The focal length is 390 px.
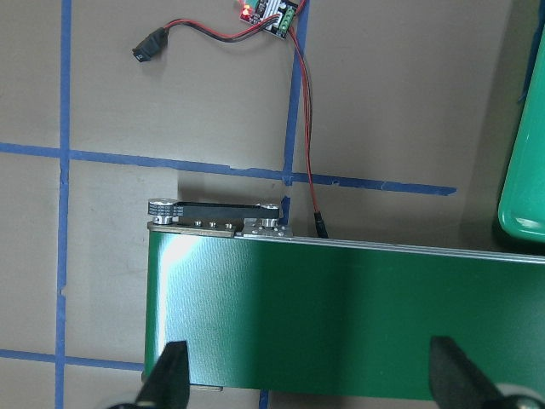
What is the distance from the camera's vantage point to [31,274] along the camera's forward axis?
0.44 m

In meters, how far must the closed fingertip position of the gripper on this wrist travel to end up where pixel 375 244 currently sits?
0.23

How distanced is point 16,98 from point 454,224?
1.596ft

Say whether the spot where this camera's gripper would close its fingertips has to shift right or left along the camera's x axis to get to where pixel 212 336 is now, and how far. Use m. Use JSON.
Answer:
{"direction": "left", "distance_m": 0.071}

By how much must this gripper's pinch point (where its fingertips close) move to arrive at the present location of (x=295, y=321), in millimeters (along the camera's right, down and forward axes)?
(6, 51, 210)

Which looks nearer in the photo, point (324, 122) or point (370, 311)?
point (370, 311)

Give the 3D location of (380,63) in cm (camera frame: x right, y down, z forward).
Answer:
(10.9, -14.7, 40.8)

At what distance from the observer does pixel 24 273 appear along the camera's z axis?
0.44 metres

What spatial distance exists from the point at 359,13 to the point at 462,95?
137 mm

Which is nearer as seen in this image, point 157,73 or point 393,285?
point 393,285

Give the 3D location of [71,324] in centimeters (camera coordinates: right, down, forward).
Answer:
(-23.1, 13.5, 44.9)

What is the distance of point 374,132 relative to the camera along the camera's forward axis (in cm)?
41.9

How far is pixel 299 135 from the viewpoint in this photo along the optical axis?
1.375 ft

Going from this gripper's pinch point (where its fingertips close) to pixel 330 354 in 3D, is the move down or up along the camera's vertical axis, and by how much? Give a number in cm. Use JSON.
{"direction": "down", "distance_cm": 8.4}

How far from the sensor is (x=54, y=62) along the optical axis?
1.331 ft

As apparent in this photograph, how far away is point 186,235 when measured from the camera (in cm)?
35.9

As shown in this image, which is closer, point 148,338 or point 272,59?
point 148,338

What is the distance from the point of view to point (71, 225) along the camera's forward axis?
43.2cm

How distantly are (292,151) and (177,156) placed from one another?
12.3 cm

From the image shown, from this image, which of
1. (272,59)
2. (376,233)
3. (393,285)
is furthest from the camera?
(376,233)

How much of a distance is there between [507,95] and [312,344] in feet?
1.07

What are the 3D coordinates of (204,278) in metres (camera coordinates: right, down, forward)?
(-0.065, 0.067, 0.365)

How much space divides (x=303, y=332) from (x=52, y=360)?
303mm

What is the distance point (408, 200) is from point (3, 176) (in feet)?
1.44

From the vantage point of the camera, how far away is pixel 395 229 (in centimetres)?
43.5

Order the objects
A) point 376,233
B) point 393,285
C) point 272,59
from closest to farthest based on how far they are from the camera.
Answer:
1. point 393,285
2. point 272,59
3. point 376,233

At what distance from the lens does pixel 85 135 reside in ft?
1.37
